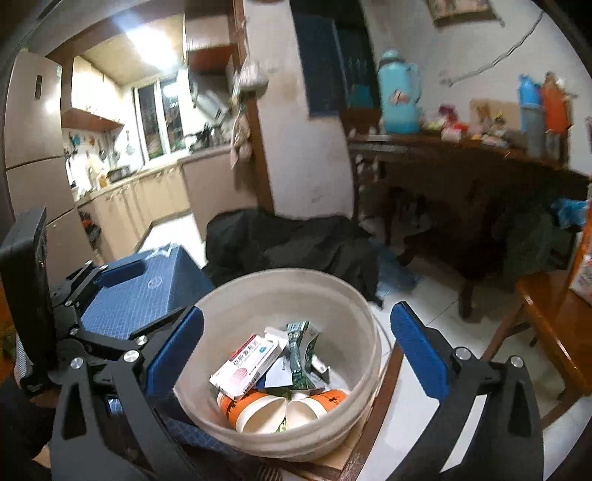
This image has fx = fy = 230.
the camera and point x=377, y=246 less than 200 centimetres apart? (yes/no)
yes
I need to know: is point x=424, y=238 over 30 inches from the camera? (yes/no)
yes
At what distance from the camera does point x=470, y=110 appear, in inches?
40.2 inches
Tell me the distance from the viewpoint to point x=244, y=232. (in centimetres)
129.6 centimetres
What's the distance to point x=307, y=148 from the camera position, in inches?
58.1 inches
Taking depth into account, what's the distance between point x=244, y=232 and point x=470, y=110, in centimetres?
176.4 centimetres
